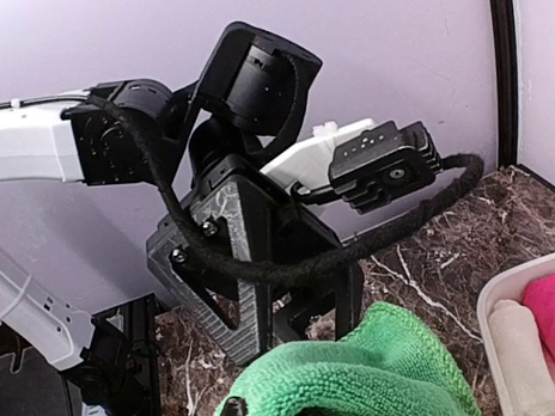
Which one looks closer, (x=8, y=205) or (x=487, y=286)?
(x=487, y=286)

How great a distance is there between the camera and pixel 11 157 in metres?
0.250

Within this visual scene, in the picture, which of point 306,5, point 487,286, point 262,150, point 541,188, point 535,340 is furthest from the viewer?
point 541,188

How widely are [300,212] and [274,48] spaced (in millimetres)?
102

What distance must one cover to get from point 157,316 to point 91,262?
142 mm

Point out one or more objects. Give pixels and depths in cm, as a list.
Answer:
- green towel (391, 378): 9.3 cm

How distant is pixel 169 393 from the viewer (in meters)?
0.507

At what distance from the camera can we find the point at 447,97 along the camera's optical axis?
25.29 inches

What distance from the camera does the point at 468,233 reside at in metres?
0.592

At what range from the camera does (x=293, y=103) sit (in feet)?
0.842

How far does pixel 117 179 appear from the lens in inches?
10.33

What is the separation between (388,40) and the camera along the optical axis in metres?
0.566

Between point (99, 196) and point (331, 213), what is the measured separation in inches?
14.61

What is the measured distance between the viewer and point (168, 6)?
0.468 m

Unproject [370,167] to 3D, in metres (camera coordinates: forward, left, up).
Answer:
(0.193, -0.045, 0.019)

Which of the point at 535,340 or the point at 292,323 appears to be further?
the point at 535,340

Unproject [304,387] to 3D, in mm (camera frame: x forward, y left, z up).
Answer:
(80, -6, -38)

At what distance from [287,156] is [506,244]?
479 mm
